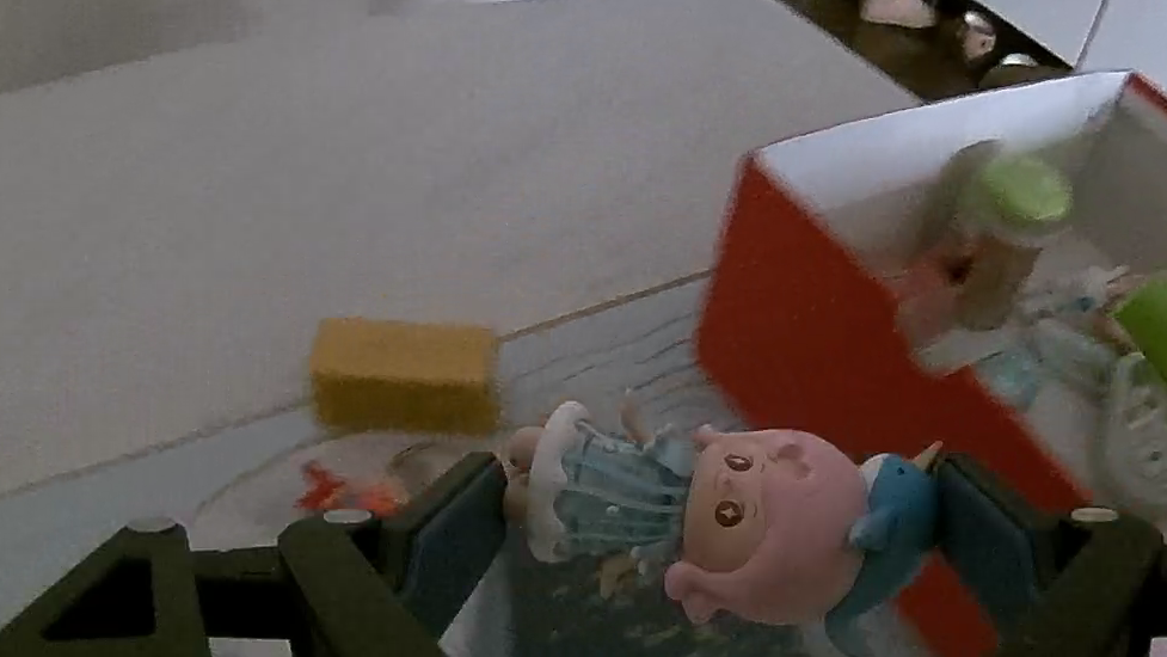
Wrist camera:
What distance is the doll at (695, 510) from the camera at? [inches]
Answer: approximately 5.3 inches
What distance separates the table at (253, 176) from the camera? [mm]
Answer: approximately 448 millimetres
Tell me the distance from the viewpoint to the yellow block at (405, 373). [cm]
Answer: approximately 33.2 centimetres
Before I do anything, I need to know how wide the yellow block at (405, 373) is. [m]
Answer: approximately 0.043 metres
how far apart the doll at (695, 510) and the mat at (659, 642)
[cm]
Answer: approximately 19.3 centimetres
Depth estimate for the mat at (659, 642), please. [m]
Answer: approximately 0.300 metres
